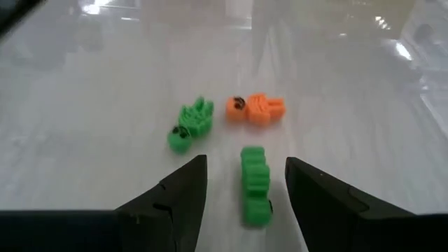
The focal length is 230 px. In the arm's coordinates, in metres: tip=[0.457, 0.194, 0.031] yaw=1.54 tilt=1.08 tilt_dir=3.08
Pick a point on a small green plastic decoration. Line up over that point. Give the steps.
Small green plastic decoration: at (257, 206)
Going straight down, the gripper lands at: (246, 167)
Error right in the picture ≈ 0.005 m
Error up in the picture ≈ -0.017 m
Picture right, in the arm's axes = (cos(yaw), sin(yaw)) = (cos(1.54), sin(1.54)) = (0.031, 1.000)
Picture up, in the arm's axes = (-sin(yaw), cos(yaw)) = (-1.000, 0.031)
Move = error right × picture right + error up × picture up = 0.005 × (0.031, 1.000) + (-0.017) × (-1.000, 0.031) = (0.017, 0.004) m
Goal = tip + move = (0.457, 0.194) + (0.017, 0.004) = (0.474, 0.198) m
Distance to move = √(0.017² + 0.004²) = 0.017 m
Already lined up (within 0.02 m)? 0.017 < 0.02, so yes
